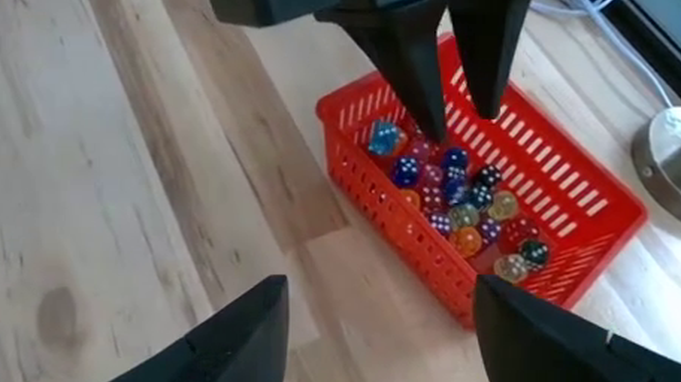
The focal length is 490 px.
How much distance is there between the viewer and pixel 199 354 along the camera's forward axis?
0.221 ft

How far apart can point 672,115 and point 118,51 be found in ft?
1.287

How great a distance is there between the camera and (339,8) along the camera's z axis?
7.10 inches

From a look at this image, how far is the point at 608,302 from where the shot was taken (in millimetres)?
288

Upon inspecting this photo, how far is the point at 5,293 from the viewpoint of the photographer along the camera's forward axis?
8.72 inches

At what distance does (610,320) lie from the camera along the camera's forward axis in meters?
0.282

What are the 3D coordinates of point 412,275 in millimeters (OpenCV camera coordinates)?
(41, 47, 270)

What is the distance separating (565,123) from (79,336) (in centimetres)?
33.9

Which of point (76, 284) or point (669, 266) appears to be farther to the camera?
point (669, 266)

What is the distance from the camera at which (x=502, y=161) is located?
303mm

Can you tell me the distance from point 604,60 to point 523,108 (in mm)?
182

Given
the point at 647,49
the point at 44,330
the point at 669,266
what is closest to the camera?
the point at 44,330

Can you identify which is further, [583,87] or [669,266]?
[583,87]

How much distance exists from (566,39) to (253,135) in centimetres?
28.4

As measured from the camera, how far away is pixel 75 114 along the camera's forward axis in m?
0.277

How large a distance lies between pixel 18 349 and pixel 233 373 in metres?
0.198

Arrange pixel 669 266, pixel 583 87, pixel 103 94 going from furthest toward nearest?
1. pixel 583 87
2. pixel 669 266
3. pixel 103 94

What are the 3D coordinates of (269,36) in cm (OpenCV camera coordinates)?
(-4.9, -10.7, 33.9)

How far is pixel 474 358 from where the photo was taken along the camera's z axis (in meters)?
0.253

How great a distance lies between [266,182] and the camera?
0.280m

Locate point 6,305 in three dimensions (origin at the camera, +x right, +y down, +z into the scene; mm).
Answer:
(-153, 53, 219)

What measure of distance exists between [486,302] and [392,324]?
165 millimetres

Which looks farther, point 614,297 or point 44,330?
point 614,297
